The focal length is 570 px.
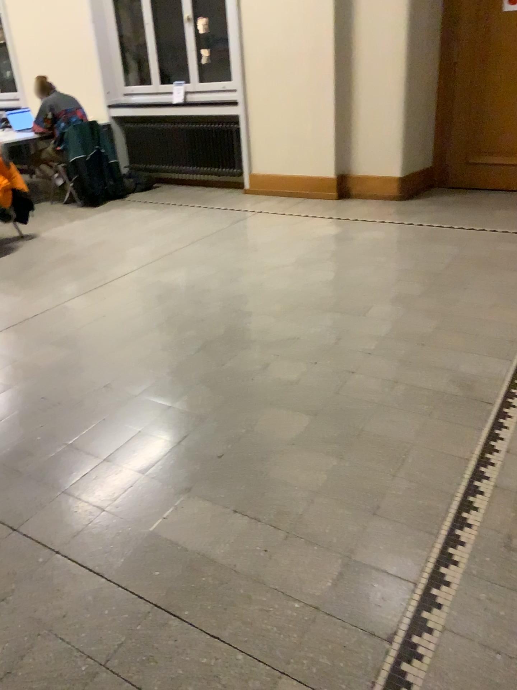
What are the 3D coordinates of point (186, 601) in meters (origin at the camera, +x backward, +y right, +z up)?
(-1.58, -0.20, -0.72)

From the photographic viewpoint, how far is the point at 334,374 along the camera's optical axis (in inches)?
104

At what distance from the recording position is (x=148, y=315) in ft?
11.2

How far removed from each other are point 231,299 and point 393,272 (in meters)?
1.09

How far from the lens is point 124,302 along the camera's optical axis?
3631 millimetres

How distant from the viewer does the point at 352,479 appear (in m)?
1.98

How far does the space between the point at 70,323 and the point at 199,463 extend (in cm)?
165

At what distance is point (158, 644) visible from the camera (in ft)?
4.82

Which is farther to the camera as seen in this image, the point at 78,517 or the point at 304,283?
the point at 304,283

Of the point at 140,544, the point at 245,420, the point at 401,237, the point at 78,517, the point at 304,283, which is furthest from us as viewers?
the point at 401,237

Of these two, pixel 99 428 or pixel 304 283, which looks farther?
pixel 304 283

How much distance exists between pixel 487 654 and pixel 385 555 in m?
0.36

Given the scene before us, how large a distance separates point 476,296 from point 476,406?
3.98ft

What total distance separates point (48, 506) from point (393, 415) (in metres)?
1.34

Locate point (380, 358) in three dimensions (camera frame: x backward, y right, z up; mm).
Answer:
(-2738, 584, -100)

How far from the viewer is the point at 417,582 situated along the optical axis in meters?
1.58

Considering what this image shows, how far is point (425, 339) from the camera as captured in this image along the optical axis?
2.88m

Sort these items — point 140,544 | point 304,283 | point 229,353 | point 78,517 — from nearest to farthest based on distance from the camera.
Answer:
point 140,544 < point 78,517 < point 229,353 < point 304,283

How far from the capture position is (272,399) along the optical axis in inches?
97.5

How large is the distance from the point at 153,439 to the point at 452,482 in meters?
1.12

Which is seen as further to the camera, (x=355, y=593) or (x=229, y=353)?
(x=229, y=353)

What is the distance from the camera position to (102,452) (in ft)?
7.25

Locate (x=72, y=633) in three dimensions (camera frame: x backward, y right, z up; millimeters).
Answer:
(-1511, -487, -779)
